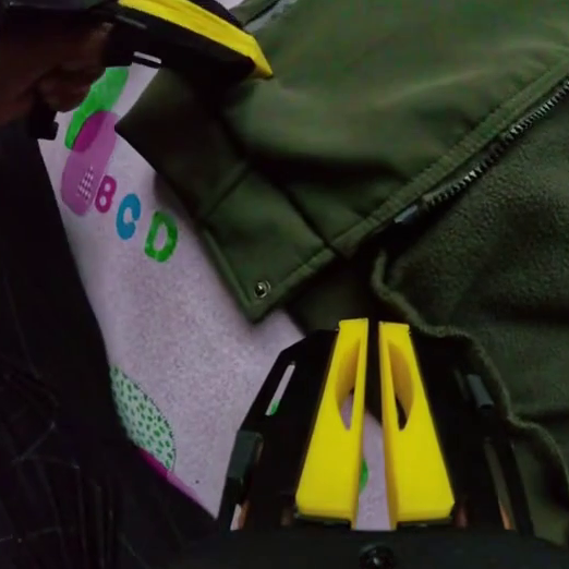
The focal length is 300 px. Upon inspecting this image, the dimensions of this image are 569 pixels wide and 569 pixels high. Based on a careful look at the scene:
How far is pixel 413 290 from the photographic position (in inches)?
5.25

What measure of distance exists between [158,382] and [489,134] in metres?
0.271

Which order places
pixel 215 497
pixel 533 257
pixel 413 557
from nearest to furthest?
pixel 413 557 < pixel 533 257 < pixel 215 497

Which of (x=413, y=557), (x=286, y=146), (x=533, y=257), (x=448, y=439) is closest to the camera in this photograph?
(x=413, y=557)

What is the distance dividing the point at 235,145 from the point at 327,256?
0.084 m

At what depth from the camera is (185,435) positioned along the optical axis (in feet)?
0.733

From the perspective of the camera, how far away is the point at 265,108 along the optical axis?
161 millimetres

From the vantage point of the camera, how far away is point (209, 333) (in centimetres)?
20.6

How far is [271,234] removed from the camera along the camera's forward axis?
16.3cm

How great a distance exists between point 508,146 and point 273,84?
0.446 ft

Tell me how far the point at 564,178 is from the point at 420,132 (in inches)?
2.81

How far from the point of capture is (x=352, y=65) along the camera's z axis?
0.471ft

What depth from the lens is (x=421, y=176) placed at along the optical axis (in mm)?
124

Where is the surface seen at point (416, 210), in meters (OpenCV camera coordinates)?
(0.057, -0.034, 0.126)

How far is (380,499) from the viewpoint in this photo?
0.153 meters

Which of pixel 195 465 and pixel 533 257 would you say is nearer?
pixel 533 257

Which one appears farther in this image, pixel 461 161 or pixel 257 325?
pixel 257 325

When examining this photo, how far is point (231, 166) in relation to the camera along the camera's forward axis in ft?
0.557

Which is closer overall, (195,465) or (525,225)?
(525,225)

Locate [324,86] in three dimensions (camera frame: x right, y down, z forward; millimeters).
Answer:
(15, -110, 152)

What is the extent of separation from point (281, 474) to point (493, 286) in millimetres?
118

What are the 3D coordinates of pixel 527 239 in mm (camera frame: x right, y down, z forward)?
(105, -24, 105)

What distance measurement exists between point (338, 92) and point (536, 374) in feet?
0.580
